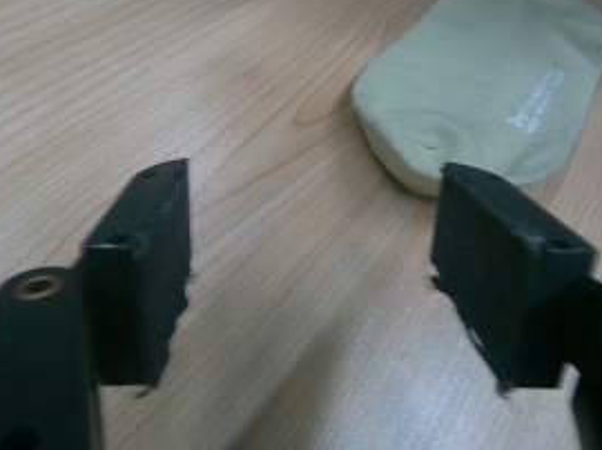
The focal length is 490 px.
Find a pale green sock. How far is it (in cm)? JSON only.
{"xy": [471, 96], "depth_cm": 18.4}
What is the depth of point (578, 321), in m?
0.070
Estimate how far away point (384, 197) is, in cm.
15.0
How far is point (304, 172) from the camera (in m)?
0.150
